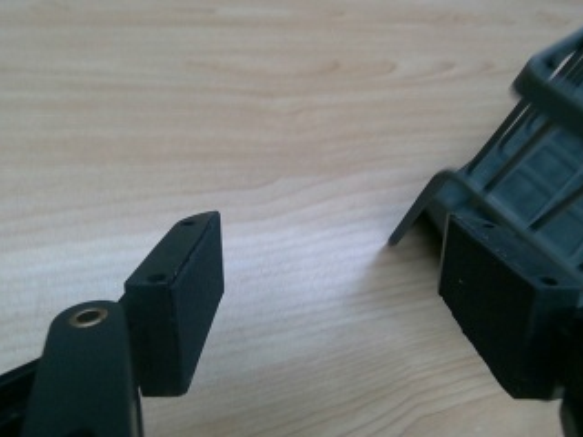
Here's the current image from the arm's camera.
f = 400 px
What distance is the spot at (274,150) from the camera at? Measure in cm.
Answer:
21.6 cm
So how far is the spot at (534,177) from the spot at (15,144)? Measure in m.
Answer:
0.248 m
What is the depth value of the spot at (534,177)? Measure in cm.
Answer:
18.6 cm
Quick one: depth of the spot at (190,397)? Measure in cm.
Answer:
14.6 cm
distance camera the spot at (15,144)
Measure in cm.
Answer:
18.9 cm
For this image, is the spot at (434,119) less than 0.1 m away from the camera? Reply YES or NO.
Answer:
NO
